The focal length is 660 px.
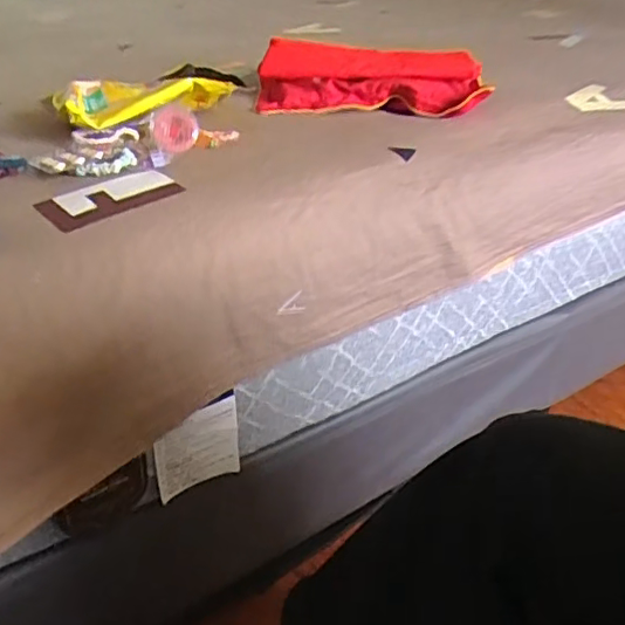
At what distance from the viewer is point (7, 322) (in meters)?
0.434

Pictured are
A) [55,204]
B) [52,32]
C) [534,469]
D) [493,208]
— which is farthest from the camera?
[52,32]

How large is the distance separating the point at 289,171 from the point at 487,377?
0.380 m

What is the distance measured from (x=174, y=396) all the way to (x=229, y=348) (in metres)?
0.059

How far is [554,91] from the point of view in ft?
3.621

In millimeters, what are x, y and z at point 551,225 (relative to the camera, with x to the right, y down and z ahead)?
(275, -100, 762)

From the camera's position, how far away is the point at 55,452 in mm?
458

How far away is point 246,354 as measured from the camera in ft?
1.847

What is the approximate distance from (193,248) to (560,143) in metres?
0.485

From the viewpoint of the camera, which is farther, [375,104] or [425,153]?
[375,104]

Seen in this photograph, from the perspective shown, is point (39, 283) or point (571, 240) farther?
point (571, 240)

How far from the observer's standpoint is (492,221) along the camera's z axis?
0.694 meters

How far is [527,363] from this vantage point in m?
0.866

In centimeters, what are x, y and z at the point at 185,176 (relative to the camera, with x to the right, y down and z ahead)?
(-11.0, -11.9, 57.6)

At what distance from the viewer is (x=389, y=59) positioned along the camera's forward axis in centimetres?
76.4

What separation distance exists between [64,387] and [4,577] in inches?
7.21

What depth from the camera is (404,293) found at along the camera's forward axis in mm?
661

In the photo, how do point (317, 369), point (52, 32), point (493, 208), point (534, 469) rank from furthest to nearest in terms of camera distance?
point (52, 32), point (493, 208), point (317, 369), point (534, 469)

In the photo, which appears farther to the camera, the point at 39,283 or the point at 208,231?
the point at 208,231

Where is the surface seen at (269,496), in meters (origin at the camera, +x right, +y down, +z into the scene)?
(-0.044, 0.190, 0.684)

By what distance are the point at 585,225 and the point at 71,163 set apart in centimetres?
59.0

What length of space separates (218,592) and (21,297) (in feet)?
1.385

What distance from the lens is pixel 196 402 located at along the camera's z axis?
0.539m
